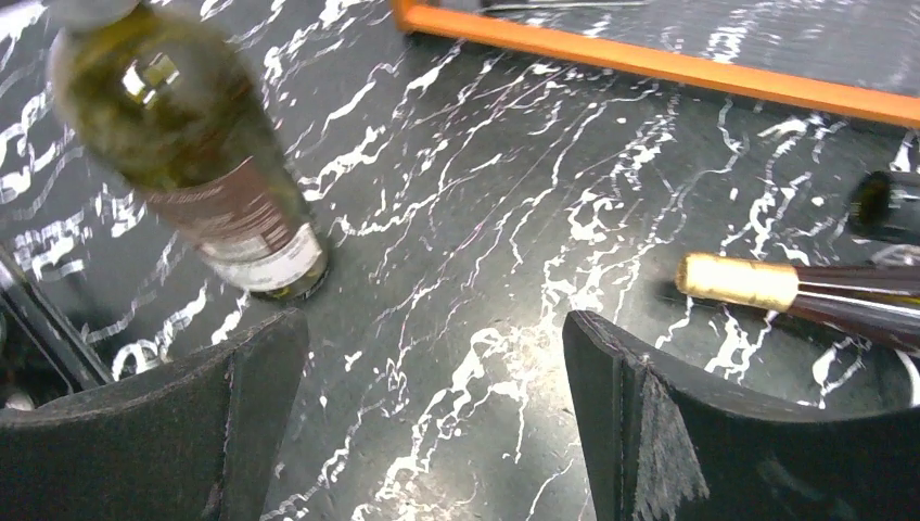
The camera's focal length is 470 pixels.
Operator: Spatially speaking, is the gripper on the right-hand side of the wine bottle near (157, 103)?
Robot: Yes
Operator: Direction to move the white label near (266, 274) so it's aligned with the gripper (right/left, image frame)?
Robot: right
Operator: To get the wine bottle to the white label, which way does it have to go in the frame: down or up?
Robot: down
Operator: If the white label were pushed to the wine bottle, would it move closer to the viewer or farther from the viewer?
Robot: closer
